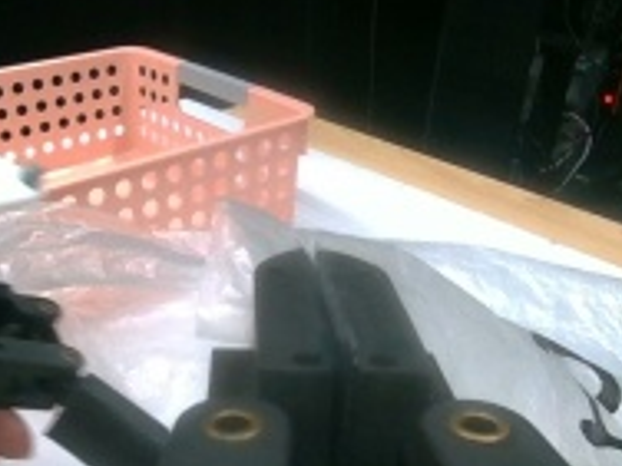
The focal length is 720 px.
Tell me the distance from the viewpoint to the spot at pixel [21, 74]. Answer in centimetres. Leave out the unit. 50.2
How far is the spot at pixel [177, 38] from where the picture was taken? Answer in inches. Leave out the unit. 54.8
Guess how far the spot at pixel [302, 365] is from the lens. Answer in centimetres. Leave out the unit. 8.1
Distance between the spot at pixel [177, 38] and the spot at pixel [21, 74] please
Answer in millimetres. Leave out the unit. 929
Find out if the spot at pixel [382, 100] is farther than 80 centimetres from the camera Yes
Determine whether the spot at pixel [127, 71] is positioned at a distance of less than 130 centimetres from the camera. Yes
